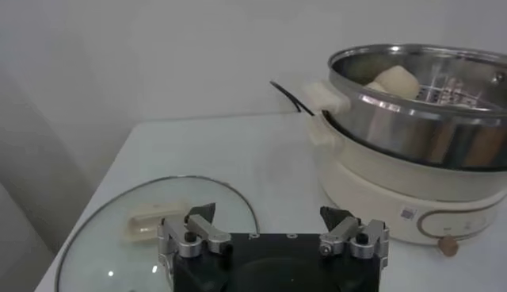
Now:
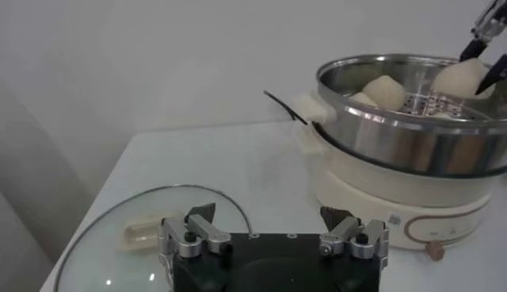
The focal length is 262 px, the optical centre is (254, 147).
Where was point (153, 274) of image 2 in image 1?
[155, 266]
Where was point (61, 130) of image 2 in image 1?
[62, 119]
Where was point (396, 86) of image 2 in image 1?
[409, 77]
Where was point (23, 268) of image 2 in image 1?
[24, 258]
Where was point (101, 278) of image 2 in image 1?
[104, 270]
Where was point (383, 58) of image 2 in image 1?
[396, 48]
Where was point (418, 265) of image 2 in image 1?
[429, 260]
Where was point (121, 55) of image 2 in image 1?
[124, 42]
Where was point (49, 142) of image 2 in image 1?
[50, 131]
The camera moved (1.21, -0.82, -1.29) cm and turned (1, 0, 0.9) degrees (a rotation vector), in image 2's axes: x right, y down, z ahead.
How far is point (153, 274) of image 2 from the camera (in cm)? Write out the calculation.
Same point in image 1: (155, 266)
Lens distortion: small
Without the rotation = (155, 266) rotated by (-1, 0, -0.9) degrees = (156, 273)
Disparity in x = 156 − 153 = 3 px, too small to triangulate
Depth ≈ 36.9 cm
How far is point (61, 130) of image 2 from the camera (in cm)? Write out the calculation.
Same point in image 1: (62, 119)
Lens distortion: small
Without the rotation = (62, 119) rotated by (-1, 0, -0.9) degrees = (62, 127)
Disparity in y = 127 − 130 = -3 px, too small to triangulate
Depth ≈ 68.0 cm
